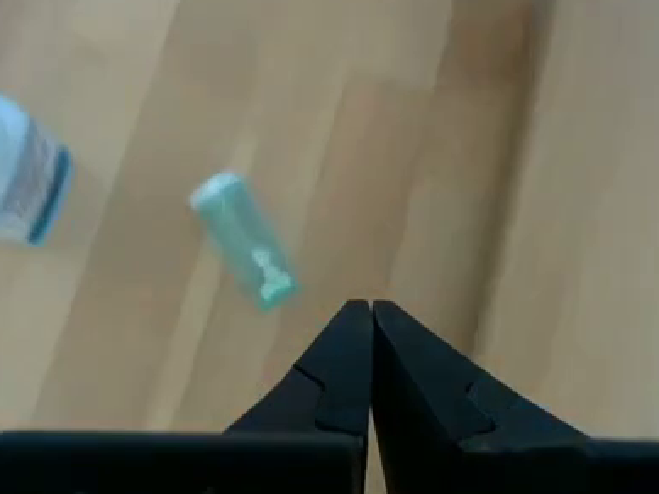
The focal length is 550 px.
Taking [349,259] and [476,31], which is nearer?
[349,259]

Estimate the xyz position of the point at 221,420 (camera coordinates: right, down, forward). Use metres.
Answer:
(-0.049, 0.079, 0.250)

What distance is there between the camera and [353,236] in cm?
27.3

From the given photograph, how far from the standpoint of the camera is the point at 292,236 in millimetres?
268

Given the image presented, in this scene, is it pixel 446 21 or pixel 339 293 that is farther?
pixel 446 21

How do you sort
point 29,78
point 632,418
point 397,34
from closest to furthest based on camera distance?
1. point 632,418
2. point 29,78
3. point 397,34

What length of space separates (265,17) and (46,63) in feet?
0.364

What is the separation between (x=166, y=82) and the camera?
0.884 feet

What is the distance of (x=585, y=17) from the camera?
0.848ft

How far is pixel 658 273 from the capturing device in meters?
0.244

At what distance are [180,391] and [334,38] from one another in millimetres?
194

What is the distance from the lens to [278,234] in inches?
10.50

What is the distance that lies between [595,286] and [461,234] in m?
0.068

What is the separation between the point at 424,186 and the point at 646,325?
0.387 ft

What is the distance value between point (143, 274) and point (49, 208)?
0.050 meters

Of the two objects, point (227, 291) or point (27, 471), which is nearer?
point (27, 471)

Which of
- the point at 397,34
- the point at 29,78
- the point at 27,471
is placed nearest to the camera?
the point at 27,471

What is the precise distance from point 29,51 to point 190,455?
0.938ft

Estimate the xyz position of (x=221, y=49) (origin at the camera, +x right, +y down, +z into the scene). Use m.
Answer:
(-0.056, -0.101, 0.276)

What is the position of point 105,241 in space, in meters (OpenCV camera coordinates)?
(-0.105, -0.003, 0.254)

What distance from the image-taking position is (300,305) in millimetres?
263

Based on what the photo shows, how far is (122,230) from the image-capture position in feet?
0.838

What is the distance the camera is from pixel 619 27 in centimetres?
26.0
